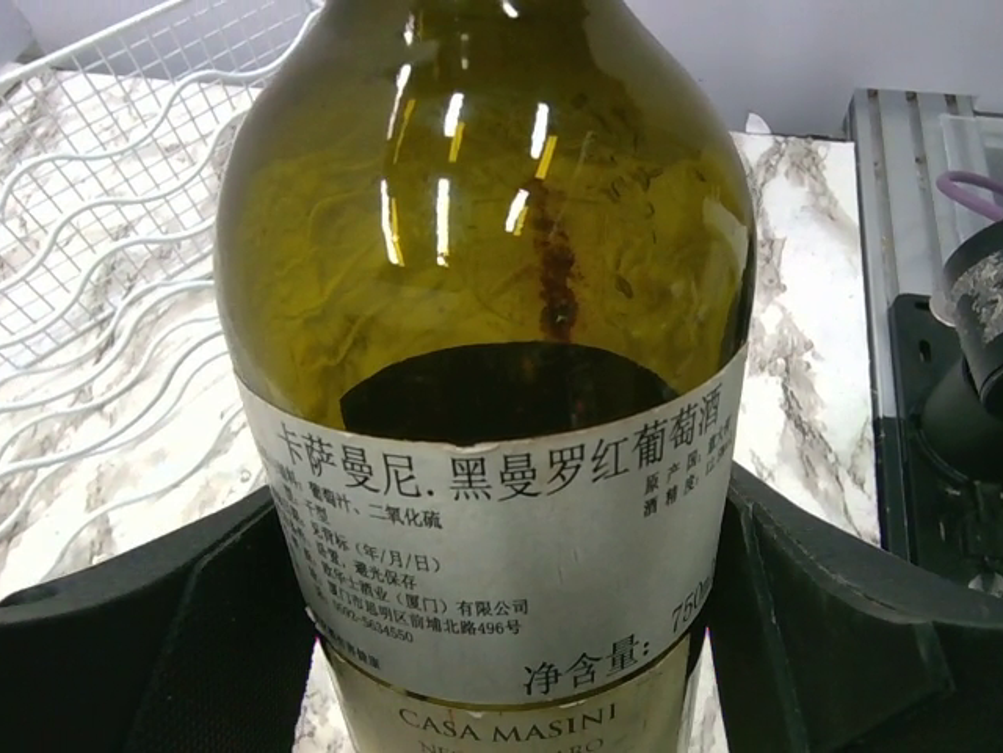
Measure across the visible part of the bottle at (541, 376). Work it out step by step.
Real size ≈ 6.4 cm
Edges: (237, 376), (742, 376)
Size in the image = 742 - 237 = 505 px
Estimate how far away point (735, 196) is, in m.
0.085
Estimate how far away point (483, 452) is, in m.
0.074
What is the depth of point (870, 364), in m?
0.406
